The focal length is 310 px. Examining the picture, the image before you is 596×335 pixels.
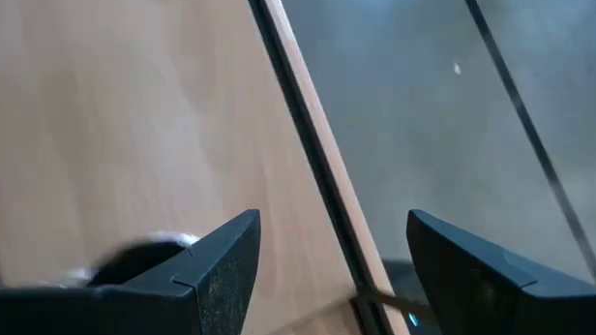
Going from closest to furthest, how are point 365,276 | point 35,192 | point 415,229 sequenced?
point 415,229 → point 35,192 → point 365,276

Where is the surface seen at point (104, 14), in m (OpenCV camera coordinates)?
(-0.136, -0.108, 0.222)

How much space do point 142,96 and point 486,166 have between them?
1508 millimetres

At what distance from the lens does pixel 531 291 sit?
0.055 metres

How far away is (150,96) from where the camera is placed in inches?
8.58

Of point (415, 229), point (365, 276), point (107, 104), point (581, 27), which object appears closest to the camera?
point (415, 229)

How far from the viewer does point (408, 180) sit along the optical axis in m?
1.257

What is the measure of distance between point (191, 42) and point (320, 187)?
146mm

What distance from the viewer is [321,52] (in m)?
1.272

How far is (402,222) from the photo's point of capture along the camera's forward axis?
121.1 cm

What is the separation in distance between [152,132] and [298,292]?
0.149 meters

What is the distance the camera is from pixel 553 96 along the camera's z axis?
1604 millimetres

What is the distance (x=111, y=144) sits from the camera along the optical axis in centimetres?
20.5

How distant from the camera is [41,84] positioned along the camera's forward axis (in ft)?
0.662

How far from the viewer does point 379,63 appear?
1.338 m

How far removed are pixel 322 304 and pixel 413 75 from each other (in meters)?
1.356

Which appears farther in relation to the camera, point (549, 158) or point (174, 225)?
point (549, 158)

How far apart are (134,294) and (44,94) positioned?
0.221m

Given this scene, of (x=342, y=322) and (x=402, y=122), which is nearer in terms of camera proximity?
(x=342, y=322)

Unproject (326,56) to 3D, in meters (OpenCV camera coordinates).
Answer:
(0.117, -0.452, 1.273)

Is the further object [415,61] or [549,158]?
[549,158]

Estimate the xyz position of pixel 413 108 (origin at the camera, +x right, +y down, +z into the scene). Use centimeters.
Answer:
(50.0, -25.2, 133.6)

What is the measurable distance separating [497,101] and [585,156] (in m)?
0.601
